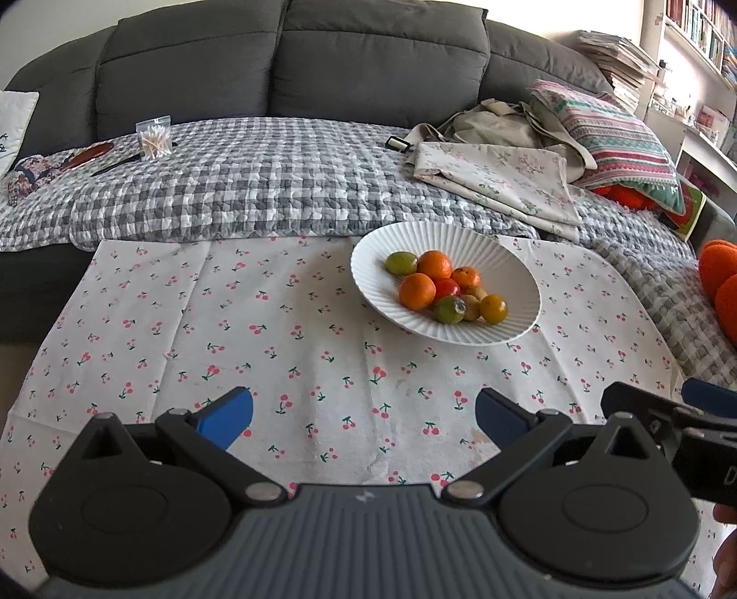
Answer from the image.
Query: Camera distance of the checked blanket located at <258, 184>? [millimetres] Number only.
Result: 446
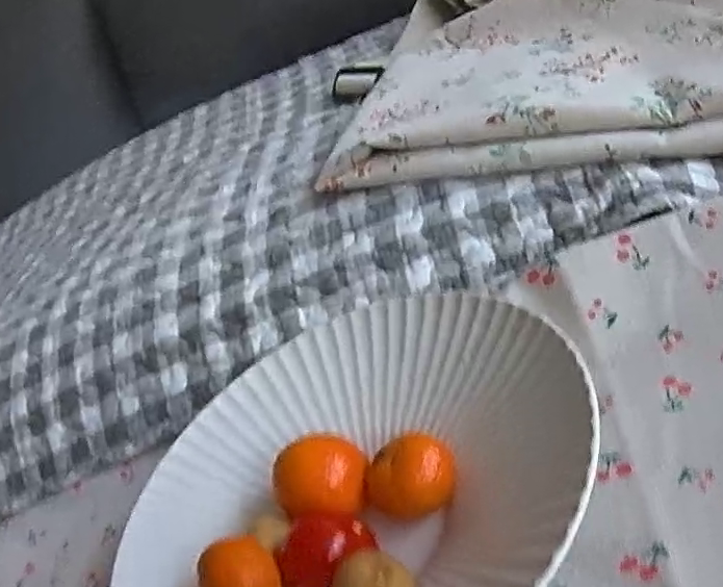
Query: Camera distance of point <152, 120>? [millimetres] Number only.
Result: 921
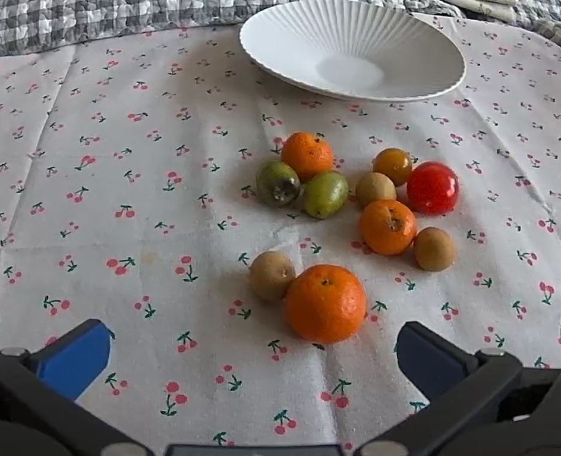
Query: Camera distance of the large orange located at <323, 304>? [millimetres] Number only.
Result: 214
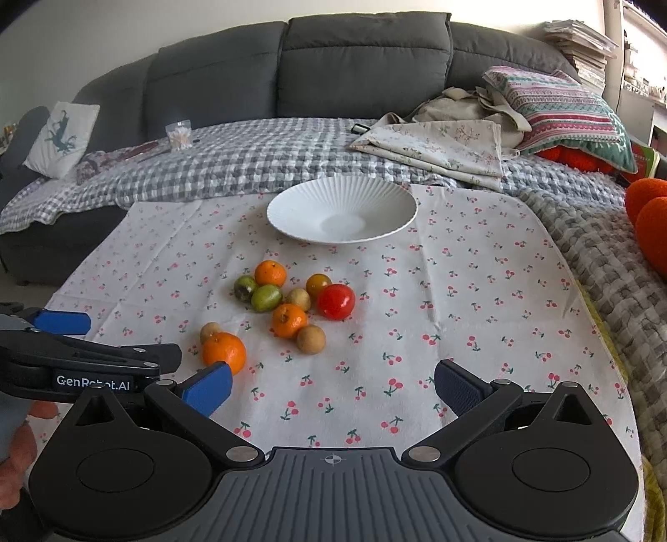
Query: Camera distance of the striped cushion located at <559, 113>? [millimetres] Number only.
Result: 494
